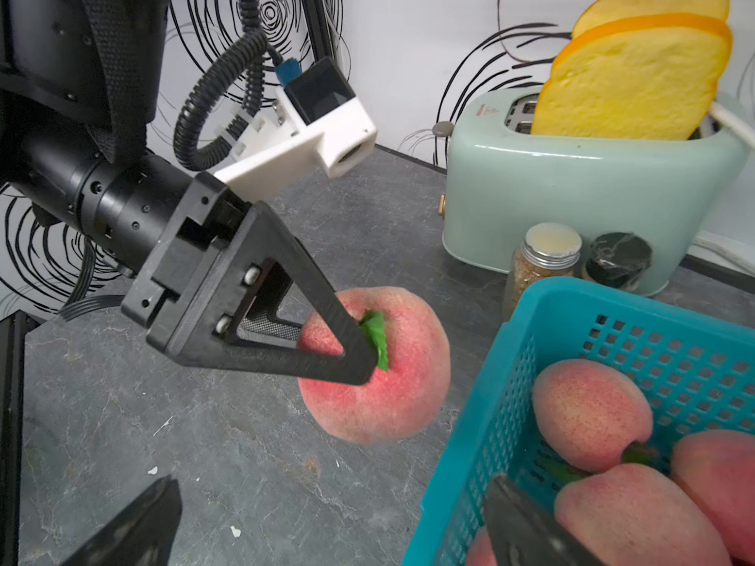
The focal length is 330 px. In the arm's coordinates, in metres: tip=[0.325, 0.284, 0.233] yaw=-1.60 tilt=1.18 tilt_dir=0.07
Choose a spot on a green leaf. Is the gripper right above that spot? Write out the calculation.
Green leaf: pixel (372, 322)
Going straight down, the gripper lands at: (397, 531)
Gap right in the picture ≈ 0.012 m (as if seen from straight overhead; perspective puts the point's pixel left of the landing spot)
Gap up in the picture ≈ 0.056 m
Picture right, in the arm's axes = (cos(yaw), sin(yaw)) = (cos(-1.60), sin(-1.60)) = (-0.029, -1.000)
Picture up, in the arm's axes = (-sin(yaw), cos(yaw)) = (1.000, -0.029)
Move = gap right · picture right + gap up · picture up = 0.012 · (-0.029, -1.000) + 0.056 · (1.000, -0.029) = (0.056, -0.014) m
Goal = tip + move = (0.325, 0.284) + (0.056, -0.014) = (0.381, 0.270) m
Length of the move = √(0.056² + (-0.014)²) = 0.058 m
Lined up (within 0.02 m)? 0.058 ≥ 0.02, so no
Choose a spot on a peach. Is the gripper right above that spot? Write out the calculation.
Peach: pixel (388, 409)
Going straight down, the gripper lands at: (397, 531)
Gap right in the picture ≈ 0.014 m (as if seen from straight overhead; perspective puts the point's pixel left of the landing spot)
Gap up in the picture ≈ 0.025 m
Picture right, in the arm's axes = (cos(yaw), sin(yaw)) = (cos(-1.60), sin(-1.60)) = (-0.029, -1.000)
Picture up, in the arm's axes = (-sin(yaw), cos(yaw)) = (1.000, -0.029)
Move = gap right · picture right + gap up · picture up = 0.014 · (-0.029, -1.000) + 0.025 · (1.000, -0.029) = (0.025, -0.015) m
Goal = tip + move = (0.325, 0.284) + (0.025, -0.015) = (0.350, 0.269) m
Length of the move = √(0.025² + (-0.015)²) = 0.029 m
Lined up (within 0.02 m)? 0.029 ≥ 0.02, so no
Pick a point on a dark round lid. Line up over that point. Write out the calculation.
Dark round lid: pixel (618, 259)
Going straight down, the gripper lands at: (397, 531)
Gap right in the picture ≈ 0.204 m
Gap up in the picture ≈ 0.157 m
Picture right, in the arm's axes = (cos(yaw), sin(yaw)) = (cos(-1.60), sin(-1.60)) = (-0.029, -1.000)
Picture up, in the arm's axes = (-sin(yaw), cos(yaw)) = (1.000, -0.029)
Move = gap right · picture right + gap up · picture up = 0.204 · (-0.029, -1.000) + 0.157 · (1.000, -0.029) = (0.151, -0.209) m
Goal = tip + move = (0.325, 0.284) + (0.151, -0.209) = (0.476, 0.075) m
Length of the move = √(0.151² + (-0.209)²) = 0.258 m
Lined up to begin with (within 0.02 m)? 0.258 ≥ 0.02, so no
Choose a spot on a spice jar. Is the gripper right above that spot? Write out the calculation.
Spice jar: pixel (547, 255)
Going straight down, the gripper lands at: (397, 531)
Gap right in the picture ≈ 0.151 m
Gap up in the picture ≈ 0.164 m
Picture right, in the arm's axes = (cos(yaw), sin(yaw)) = (cos(-1.60), sin(-1.60)) = (-0.029, -1.000)
Picture up, in the arm's axes = (-sin(yaw), cos(yaw)) = (1.000, -0.029)
Move = gap right · picture right + gap up · picture up = 0.151 · (-0.029, -1.000) + 0.164 · (1.000, -0.029) = (0.160, -0.156) m
Goal = tip + move = (0.325, 0.284) + (0.160, -0.156) = (0.485, 0.128) m
Length of the move = √(0.160² + (-0.156)²) = 0.223 m
Lined up (within 0.02 m)? 0.223 ≥ 0.02, so no
